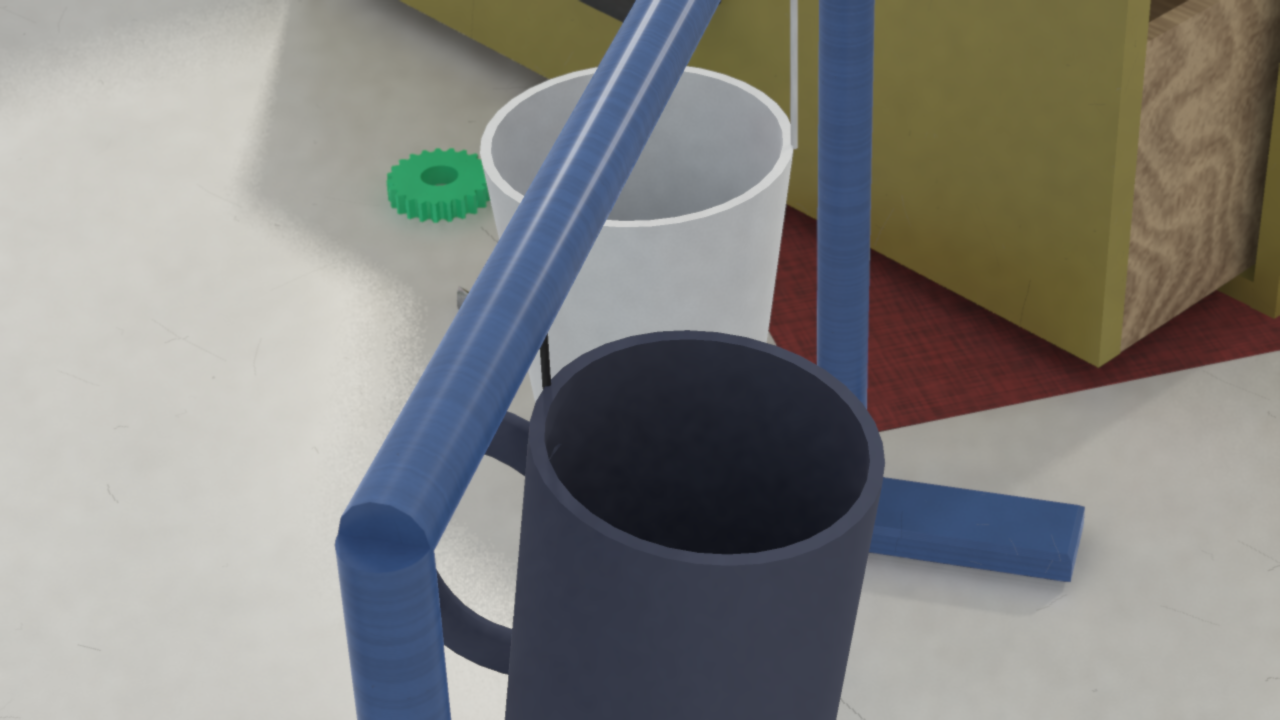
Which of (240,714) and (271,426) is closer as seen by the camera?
(240,714)

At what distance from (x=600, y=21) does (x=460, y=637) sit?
54.9 cm

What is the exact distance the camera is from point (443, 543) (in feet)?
3.015

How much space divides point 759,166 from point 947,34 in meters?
0.191

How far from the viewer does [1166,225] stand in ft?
3.152

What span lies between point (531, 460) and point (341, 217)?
0.576 metres

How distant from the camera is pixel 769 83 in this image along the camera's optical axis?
1.035m

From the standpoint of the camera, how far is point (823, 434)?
1.819 ft

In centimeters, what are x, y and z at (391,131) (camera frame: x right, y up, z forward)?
(-10.4, 9.6, 114.0)

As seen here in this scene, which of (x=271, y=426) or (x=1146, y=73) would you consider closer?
(x=1146, y=73)

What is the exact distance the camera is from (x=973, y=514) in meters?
0.903

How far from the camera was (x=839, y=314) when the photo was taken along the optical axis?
0.861 m

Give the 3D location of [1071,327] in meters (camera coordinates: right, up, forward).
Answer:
(0.153, 0.012, 0.967)

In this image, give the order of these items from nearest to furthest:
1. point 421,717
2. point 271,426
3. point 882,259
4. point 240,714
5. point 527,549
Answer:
point 421,717, point 527,549, point 240,714, point 271,426, point 882,259

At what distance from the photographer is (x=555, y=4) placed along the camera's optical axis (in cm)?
111.7

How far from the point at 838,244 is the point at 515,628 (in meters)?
0.317

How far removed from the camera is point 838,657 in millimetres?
543
